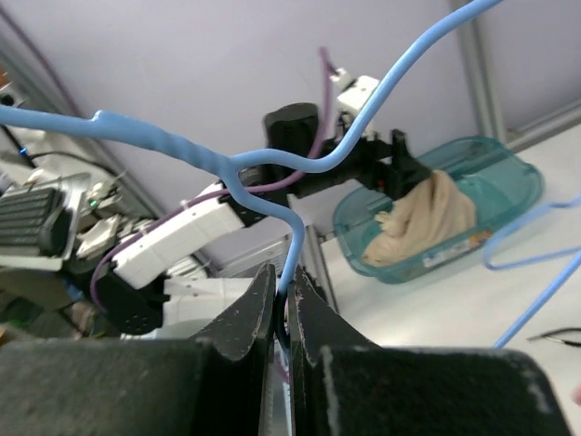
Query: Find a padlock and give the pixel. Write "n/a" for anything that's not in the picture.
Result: n/a
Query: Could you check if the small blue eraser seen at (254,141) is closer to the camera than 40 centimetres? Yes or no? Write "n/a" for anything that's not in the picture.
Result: n/a
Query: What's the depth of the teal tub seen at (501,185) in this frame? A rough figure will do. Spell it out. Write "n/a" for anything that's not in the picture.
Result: seventy-two centimetres
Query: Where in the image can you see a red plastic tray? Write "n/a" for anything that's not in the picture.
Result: n/a
